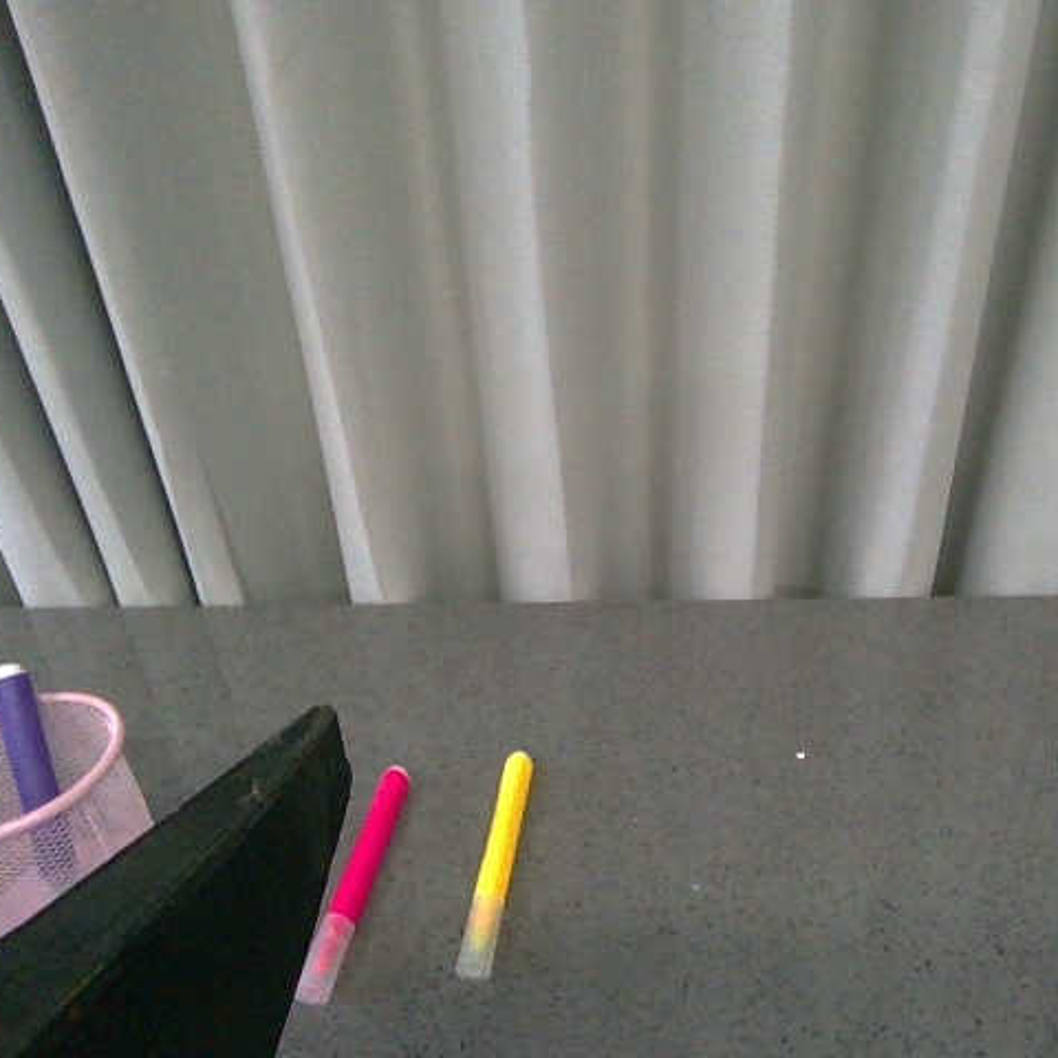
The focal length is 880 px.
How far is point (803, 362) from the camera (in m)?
0.606
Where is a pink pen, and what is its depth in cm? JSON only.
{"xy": [360, 871], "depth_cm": 42.3}
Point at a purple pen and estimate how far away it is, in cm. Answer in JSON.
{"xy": [16, 741], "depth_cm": 39.0}
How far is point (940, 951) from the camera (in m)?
0.393
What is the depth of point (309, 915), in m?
0.090
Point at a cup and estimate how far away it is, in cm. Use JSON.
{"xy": [3, 849], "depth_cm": 34.7}
